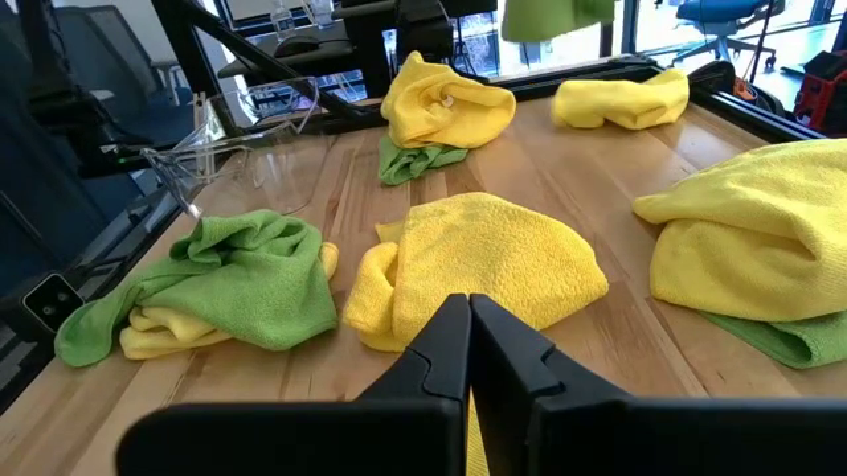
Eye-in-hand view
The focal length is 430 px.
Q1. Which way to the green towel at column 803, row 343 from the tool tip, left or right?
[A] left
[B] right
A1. B

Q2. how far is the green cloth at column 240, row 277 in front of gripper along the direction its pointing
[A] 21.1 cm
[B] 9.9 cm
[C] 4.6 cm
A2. A

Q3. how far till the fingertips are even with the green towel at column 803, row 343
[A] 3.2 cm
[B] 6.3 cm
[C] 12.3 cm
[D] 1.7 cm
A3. C

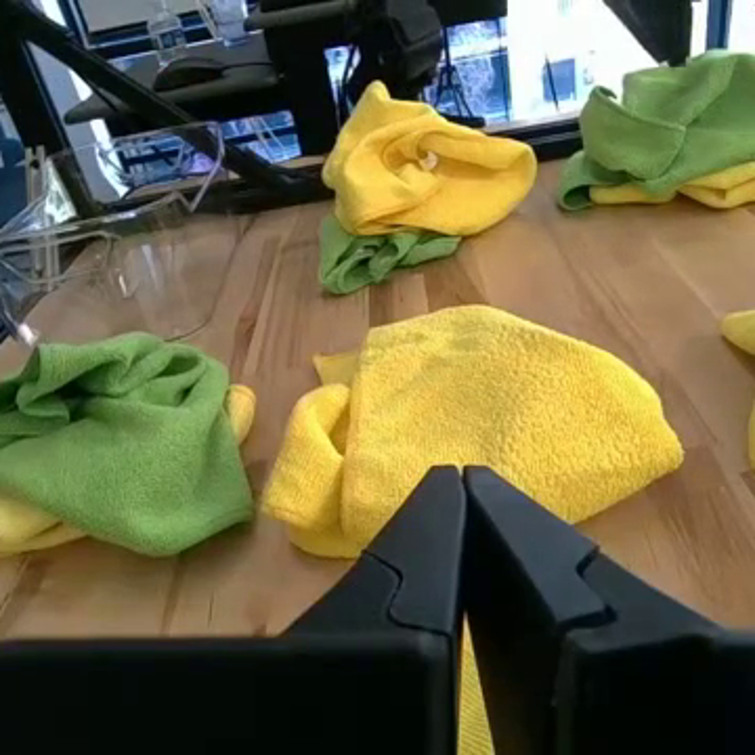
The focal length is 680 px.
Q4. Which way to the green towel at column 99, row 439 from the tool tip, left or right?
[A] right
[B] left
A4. B

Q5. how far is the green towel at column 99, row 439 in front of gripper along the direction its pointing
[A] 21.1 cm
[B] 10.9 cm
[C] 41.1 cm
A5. A

